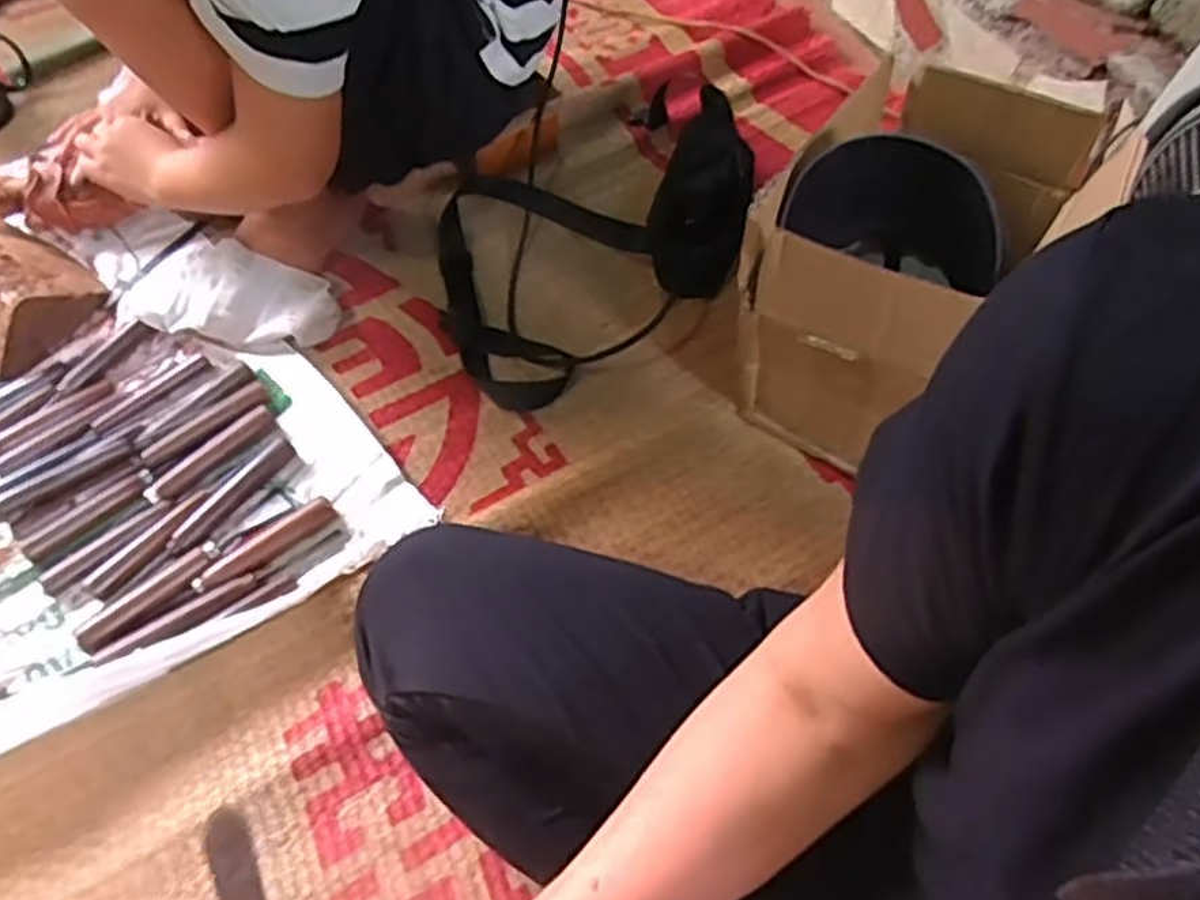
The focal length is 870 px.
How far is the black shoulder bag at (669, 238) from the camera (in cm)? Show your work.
Edges: (444, 312), (754, 194)
Physical size ≈ 30.5 cm
Apparent size = sqrt((754 - 444)^2 + (312 - 194)^2) = 332 px
Distance = focal length * physical size / apparent size = 870 * 30.5 / 332 = 79.9 cm
